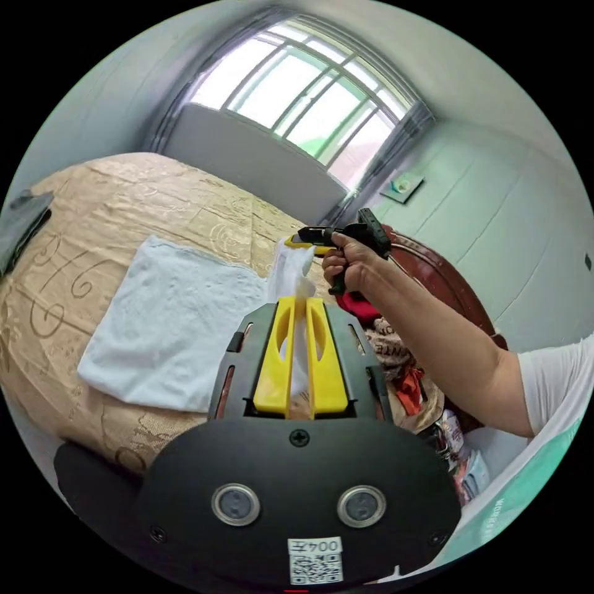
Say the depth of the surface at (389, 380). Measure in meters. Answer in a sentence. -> That's 0.518 m.
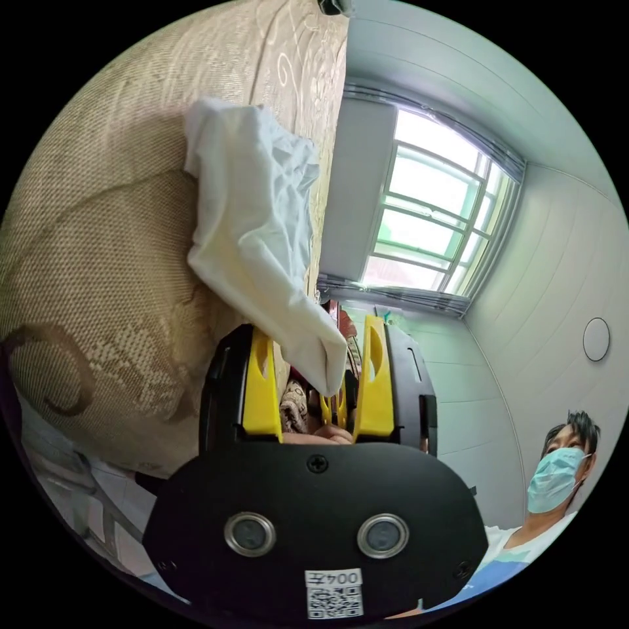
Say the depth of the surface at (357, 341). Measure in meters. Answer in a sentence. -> That's 2.034 m.
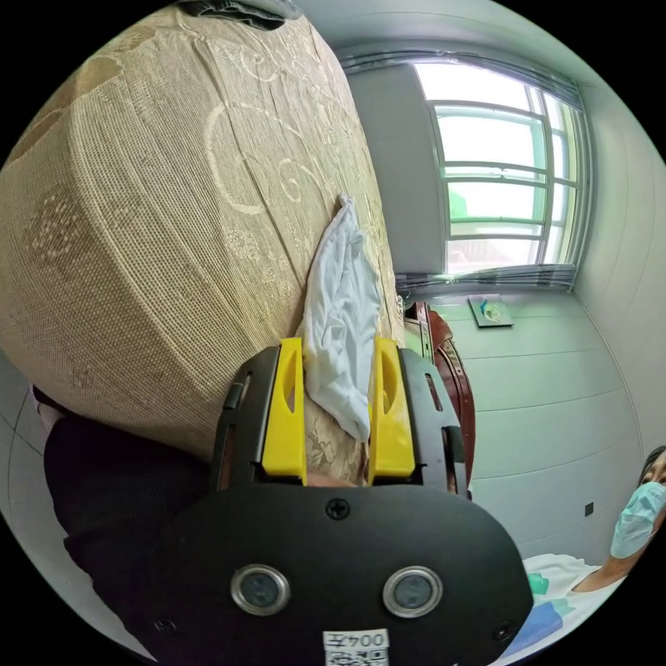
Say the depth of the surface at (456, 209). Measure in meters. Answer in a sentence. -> That's 1.798 m.
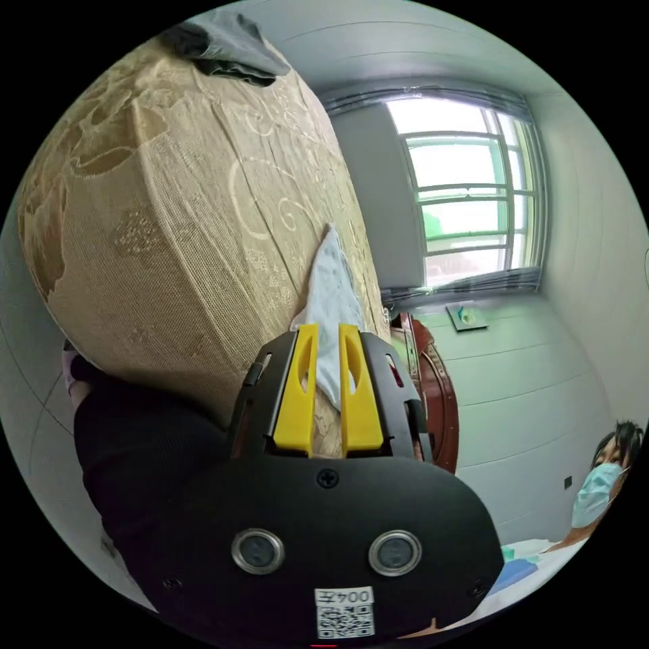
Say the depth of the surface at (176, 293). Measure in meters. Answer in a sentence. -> That's 0.101 m.
